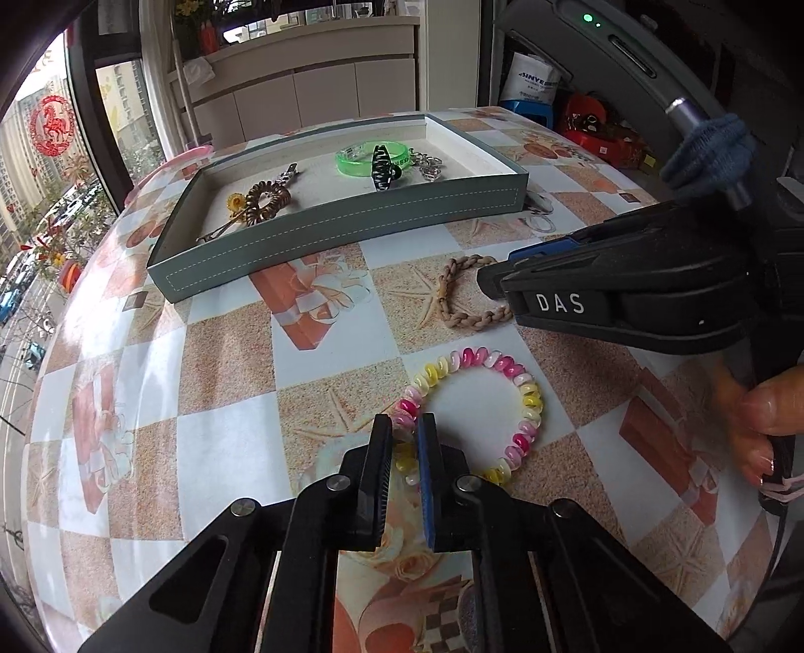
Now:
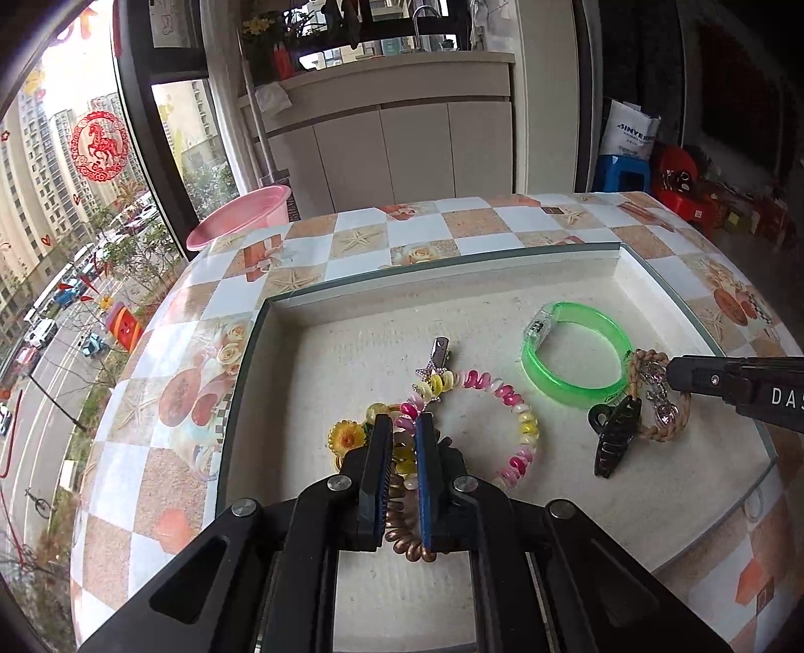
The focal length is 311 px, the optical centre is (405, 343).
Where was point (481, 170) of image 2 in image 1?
hidden
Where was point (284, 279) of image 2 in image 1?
hidden
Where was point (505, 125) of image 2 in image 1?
[409, 78]
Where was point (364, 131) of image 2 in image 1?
[279, 93]
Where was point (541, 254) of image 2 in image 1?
[364, 125]
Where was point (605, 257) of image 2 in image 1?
[414, 124]
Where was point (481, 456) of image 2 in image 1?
[306, 198]
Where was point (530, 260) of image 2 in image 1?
[356, 129]
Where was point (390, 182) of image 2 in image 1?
hidden
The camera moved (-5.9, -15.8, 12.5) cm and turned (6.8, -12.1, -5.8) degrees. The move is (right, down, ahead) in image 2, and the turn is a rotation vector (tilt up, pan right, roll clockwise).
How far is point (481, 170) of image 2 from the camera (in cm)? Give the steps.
Same point in image 1: hidden, so can't triangulate
Estimated depth ≈ 124.7 cm
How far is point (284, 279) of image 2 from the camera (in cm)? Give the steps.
Same point in image 1: hidden, so can't triangulate
Estimated depth ≈ 28.0 cm
